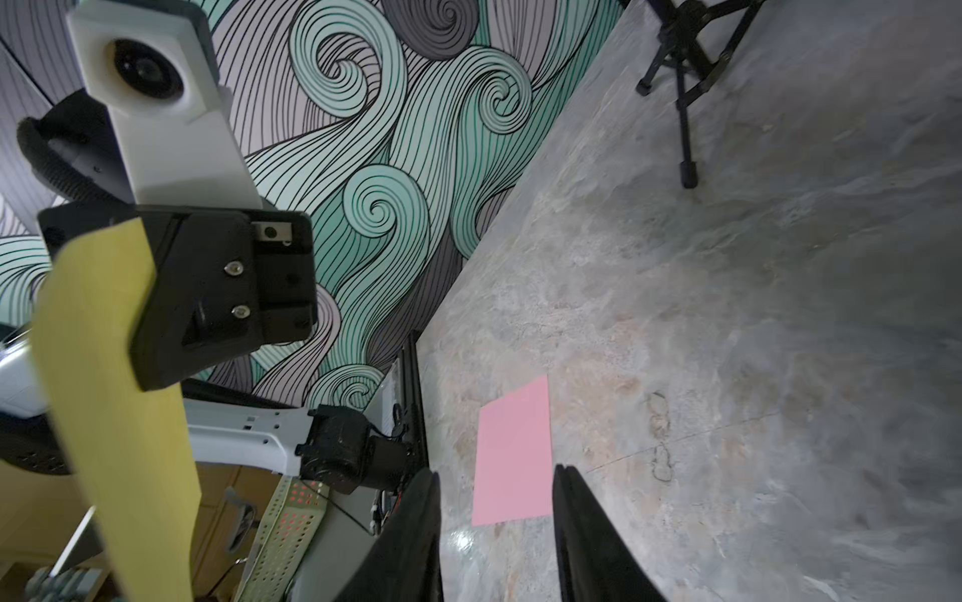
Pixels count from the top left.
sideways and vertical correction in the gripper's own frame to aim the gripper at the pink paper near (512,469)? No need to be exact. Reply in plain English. Aligning the claw with the pink paper near (512,469) in the tool frame takes 2 cm to the right and 21 cm down.
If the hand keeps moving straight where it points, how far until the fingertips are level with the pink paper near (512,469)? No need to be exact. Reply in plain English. The approach-axis offset between the TCP and the pink paper near (512,469) is 17 cm.
